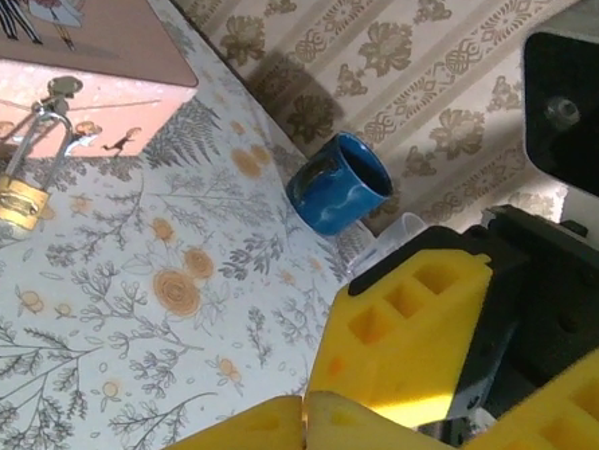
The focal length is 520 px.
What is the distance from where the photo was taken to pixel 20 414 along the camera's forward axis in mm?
257

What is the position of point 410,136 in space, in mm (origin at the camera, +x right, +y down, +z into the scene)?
(145, -116, 690)

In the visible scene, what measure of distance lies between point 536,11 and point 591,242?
20.70 inches

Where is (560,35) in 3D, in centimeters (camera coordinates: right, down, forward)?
(5.9, -4.3, 11.8)

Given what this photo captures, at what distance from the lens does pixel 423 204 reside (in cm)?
71.6

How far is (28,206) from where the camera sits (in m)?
0.311

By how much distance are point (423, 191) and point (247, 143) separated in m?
0.258

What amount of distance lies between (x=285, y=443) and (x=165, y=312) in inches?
12.07

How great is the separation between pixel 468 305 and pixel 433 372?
0.022 meters

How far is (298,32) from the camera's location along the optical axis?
0.689 m

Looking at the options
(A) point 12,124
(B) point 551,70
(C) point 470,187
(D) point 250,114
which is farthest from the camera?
(C) point 470,187

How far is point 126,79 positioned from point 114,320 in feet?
0.510

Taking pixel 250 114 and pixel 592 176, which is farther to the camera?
pixel 250 114

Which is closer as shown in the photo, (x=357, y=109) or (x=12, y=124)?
(x=12, y=124)

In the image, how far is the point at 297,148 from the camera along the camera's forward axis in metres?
0.684

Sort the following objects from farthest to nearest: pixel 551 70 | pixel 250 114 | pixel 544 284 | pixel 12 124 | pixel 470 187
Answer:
pixel 470 187
pixel 250 114
pixel 12 124
pixel 544 284
pixel 551 70

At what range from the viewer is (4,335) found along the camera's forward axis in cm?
27.5

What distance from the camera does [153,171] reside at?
0.446 metres

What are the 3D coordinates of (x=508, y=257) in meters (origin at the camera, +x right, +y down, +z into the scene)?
(0.060, 0.009, 0.149)

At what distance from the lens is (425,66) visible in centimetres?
65.4

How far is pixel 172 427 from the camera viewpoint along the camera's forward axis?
0.314m

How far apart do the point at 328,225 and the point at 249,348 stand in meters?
0.213

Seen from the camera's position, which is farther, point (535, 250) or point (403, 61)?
point (403, 61)
